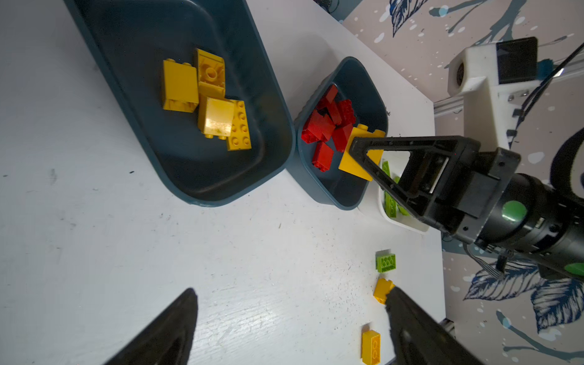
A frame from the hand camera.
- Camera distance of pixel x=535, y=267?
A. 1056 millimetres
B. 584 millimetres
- B. 584 millimetres
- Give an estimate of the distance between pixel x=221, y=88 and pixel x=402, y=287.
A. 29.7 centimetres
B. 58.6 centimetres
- B. 58.6 centimetres
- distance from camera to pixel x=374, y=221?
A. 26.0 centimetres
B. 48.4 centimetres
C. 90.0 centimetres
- B. 48.4 centimetres
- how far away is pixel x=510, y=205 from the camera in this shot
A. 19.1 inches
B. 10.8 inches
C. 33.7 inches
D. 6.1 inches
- D. 6.1 inches
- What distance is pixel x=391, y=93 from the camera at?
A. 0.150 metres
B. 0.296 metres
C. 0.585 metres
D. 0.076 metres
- C. 0.585 metres
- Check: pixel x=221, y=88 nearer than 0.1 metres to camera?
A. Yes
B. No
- B. No
